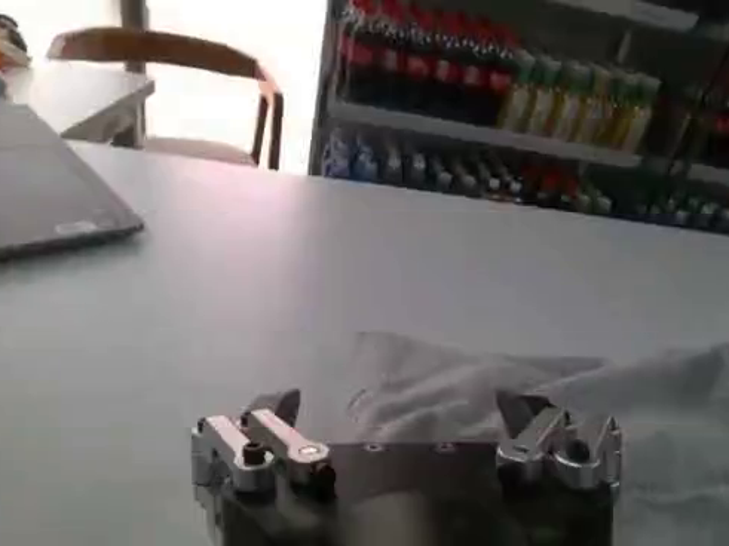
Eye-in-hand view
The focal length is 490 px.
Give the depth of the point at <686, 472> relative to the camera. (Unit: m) approx. 0.255 meters
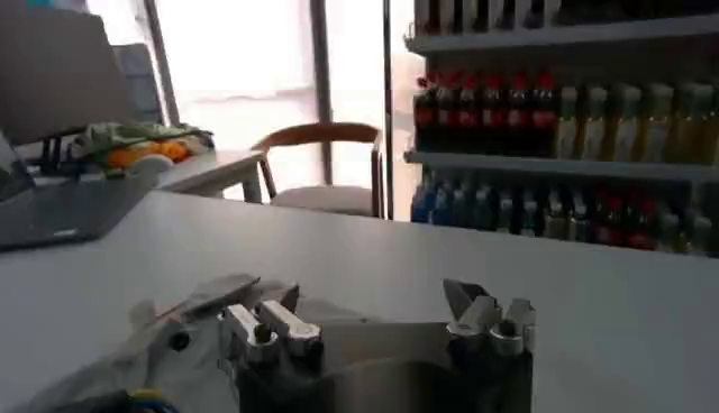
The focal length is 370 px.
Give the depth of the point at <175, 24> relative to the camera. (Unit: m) approx. 2.296 meters
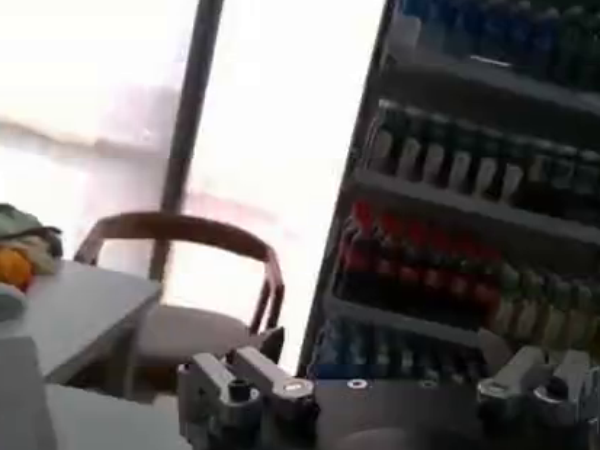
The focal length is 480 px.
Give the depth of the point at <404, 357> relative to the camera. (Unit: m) approx. 1.349 meters
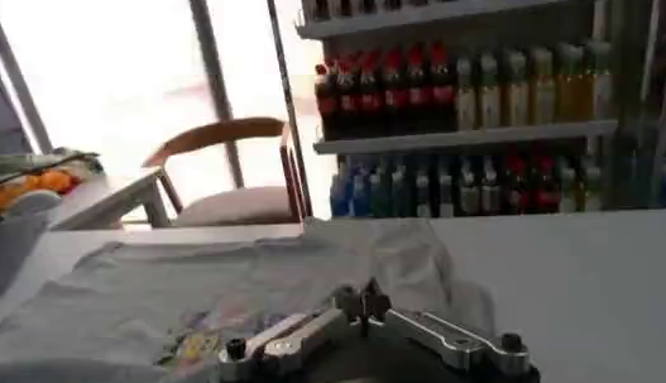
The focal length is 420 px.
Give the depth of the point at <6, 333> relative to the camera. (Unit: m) approx. 0.506 meters
